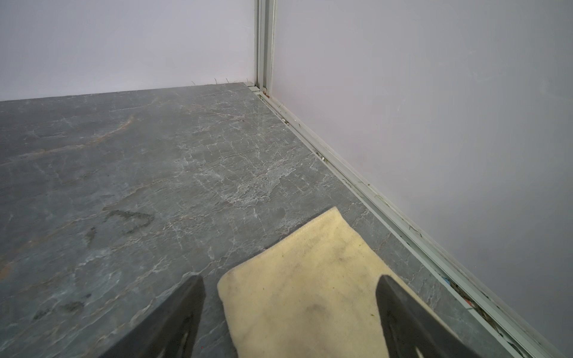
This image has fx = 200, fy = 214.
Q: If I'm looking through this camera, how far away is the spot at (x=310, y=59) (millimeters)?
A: roughly 375 mm
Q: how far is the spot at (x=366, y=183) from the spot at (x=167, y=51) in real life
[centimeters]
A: roughly 44.8 cm
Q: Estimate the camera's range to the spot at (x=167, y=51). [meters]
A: roughly 0.399 m
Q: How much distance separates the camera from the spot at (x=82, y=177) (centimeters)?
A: roughly 21.7 cm
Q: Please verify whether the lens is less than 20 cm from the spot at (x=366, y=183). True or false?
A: false
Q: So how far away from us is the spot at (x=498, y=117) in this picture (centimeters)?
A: roughly 18.9 cm
